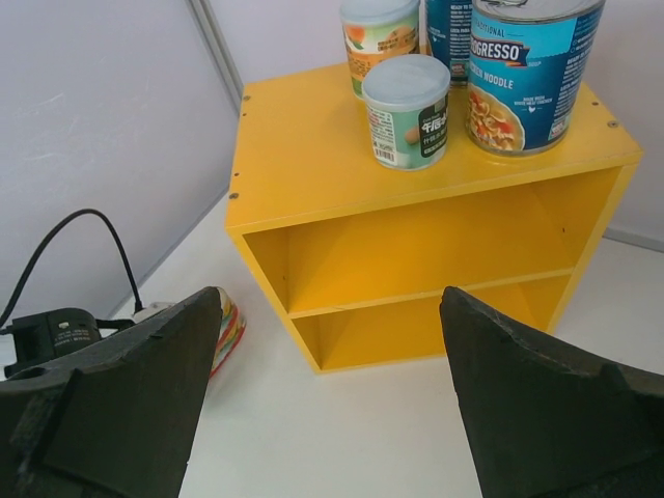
If this image had been mistakenly mirrored left-to-right, on which side of the green small can seen at <407, 88> would the Progresso can seen at <531, 46> appear, left or right?
left

To bring the green small can seen at <407, 88> within the gripper's grasp, should the gripper travel toward the camera image's right side?
yes

